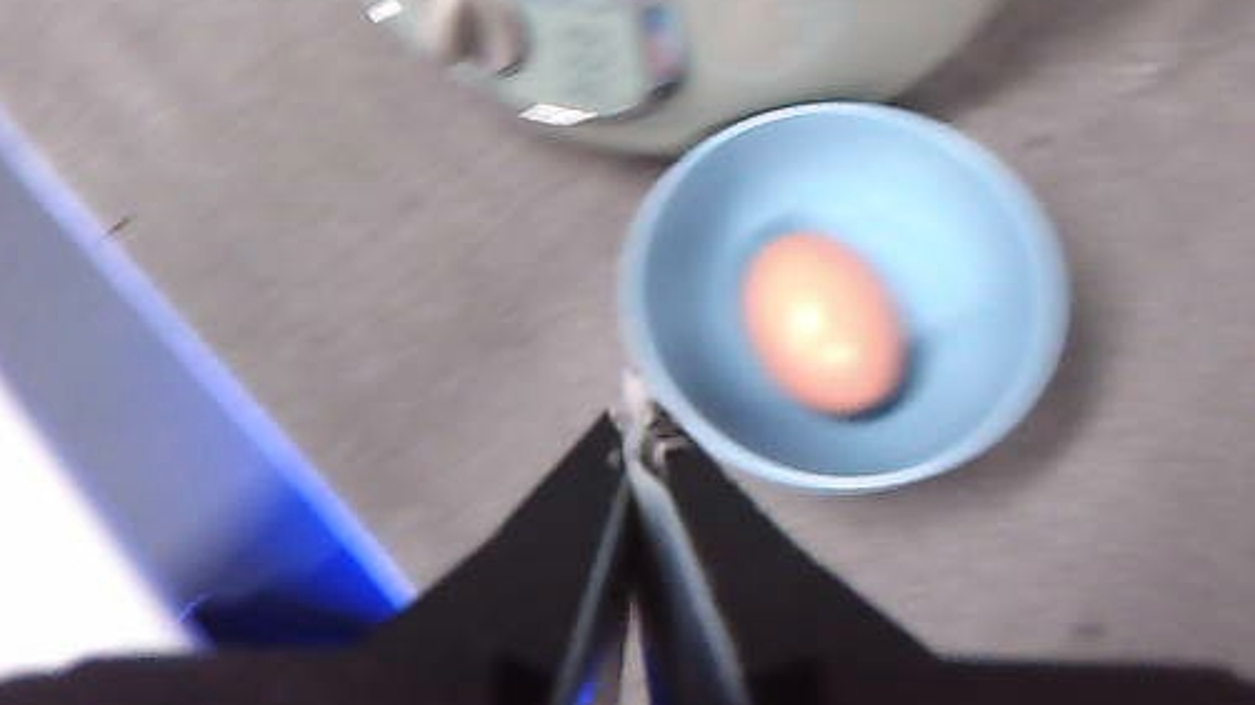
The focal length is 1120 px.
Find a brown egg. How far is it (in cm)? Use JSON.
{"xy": [826, 326], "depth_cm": 33.5}
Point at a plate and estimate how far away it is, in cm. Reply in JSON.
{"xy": [956, 246], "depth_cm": 35.7}
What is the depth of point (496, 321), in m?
0.38
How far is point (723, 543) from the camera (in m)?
0.10
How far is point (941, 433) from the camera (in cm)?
31.4
